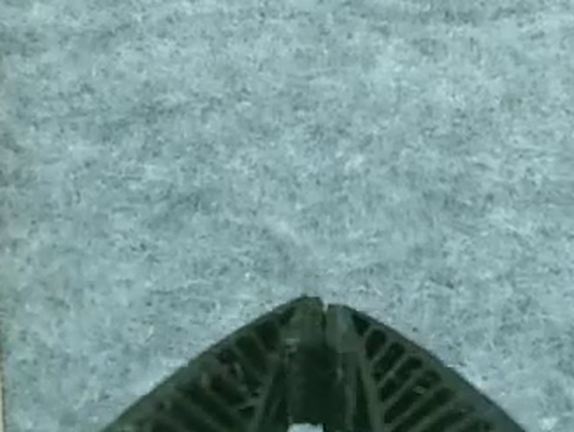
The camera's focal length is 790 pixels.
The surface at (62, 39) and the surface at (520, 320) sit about 12 centimeters from each other.
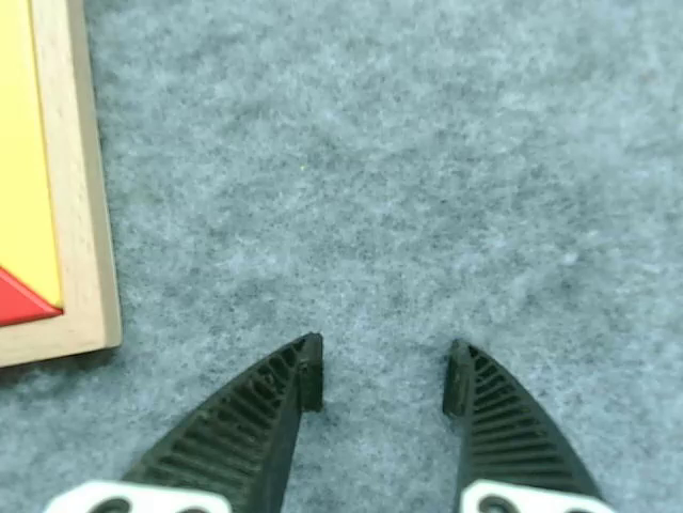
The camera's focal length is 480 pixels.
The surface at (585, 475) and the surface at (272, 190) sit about 9 centimeters from each other.
